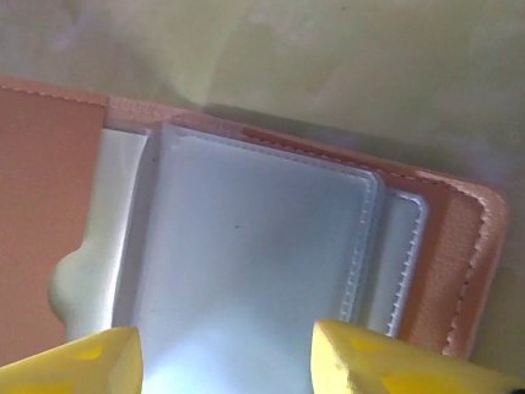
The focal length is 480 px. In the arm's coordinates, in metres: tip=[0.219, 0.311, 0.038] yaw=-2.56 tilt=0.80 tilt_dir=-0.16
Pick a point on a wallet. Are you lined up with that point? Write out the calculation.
Wallet: at (97, 179)
Spot straight below the gripper: (277, 323)
Error right in the picture ≈ -0.062 m
Error up in the picture ≈ 0.035 m
Picture right, in the arm's axes = (cos(yaw), sin(yaw)) = (cos(-2.56), sin(-2.56)) = (-0.836, -0.549)
Picture up, in the arm's axes = (-sin(yaw), cos(yaw)) = (0.549, -0.836)
Move = error right × picture right + error up × picture up = -0.062 × (-0.836, -0.549) + 0.035 × (0.549, -0.836) = (0.071, 0.005) m
New position = tip + move = (0.219, 0.311) + (0.071, 0.005) = (0.290, 0.316) m
Distance to move = √(0.071² + 0.005²) = 0.071 m
Lined up (within 0.02 m)? 0.071 ≥ 0.02, so no
